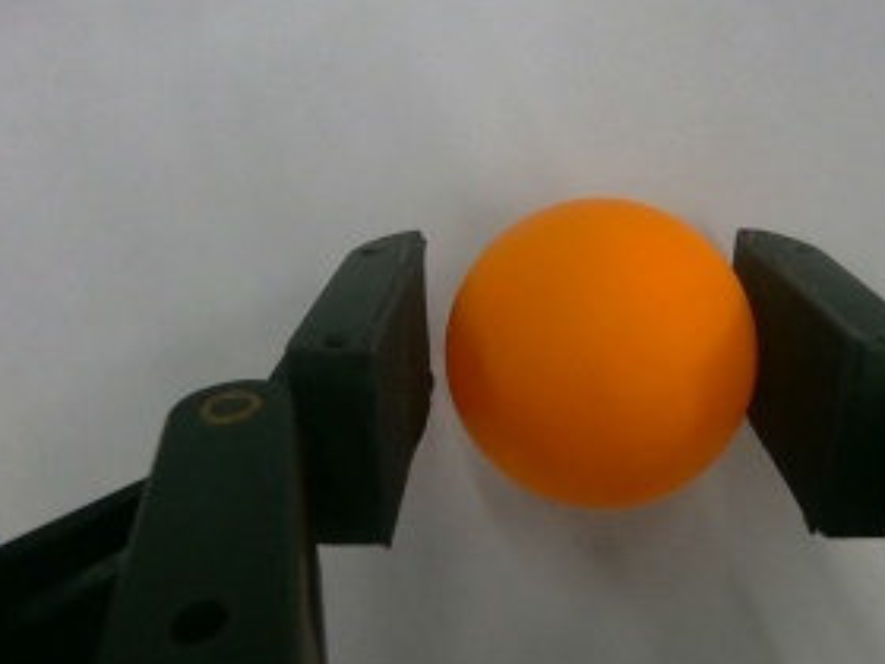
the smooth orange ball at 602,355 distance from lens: 3.0 inches
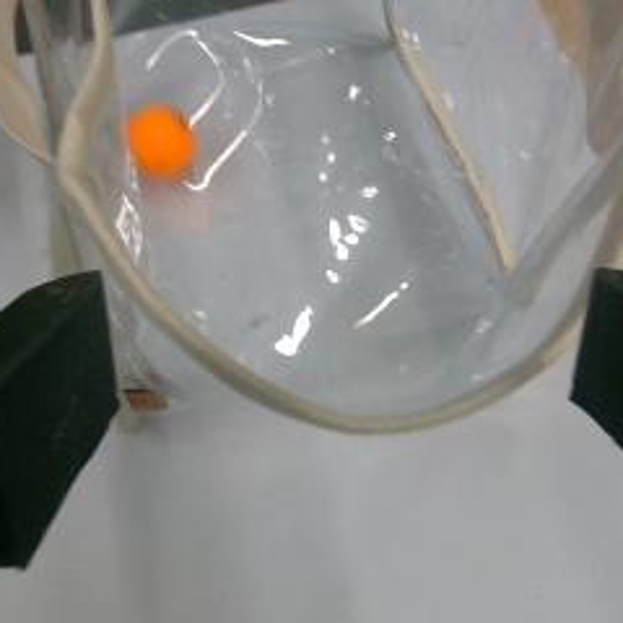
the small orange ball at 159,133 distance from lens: 13.5 inches
